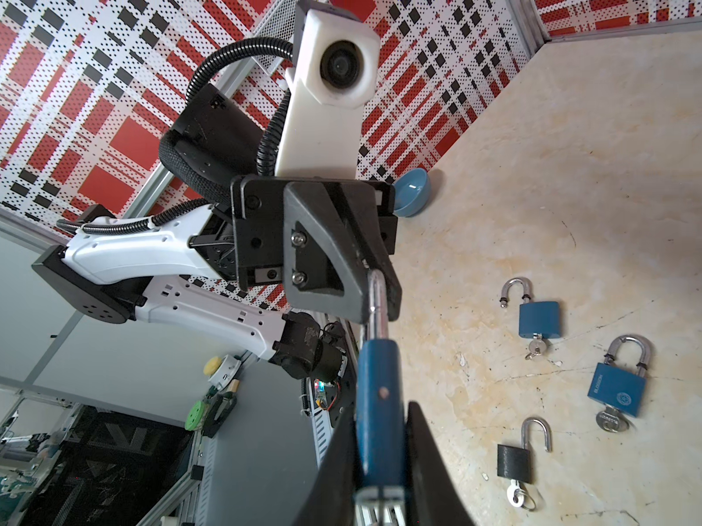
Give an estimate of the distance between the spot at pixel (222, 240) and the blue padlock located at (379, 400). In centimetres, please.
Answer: 24.9 centimetres
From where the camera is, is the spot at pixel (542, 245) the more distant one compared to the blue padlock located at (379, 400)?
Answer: yes
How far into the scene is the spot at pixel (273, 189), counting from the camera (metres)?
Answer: 0.161 metres
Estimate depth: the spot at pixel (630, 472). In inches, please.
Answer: 9.4 inches
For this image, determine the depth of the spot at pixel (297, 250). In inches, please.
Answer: 6.3 inches
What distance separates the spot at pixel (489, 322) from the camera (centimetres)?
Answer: 39.9 centimetres
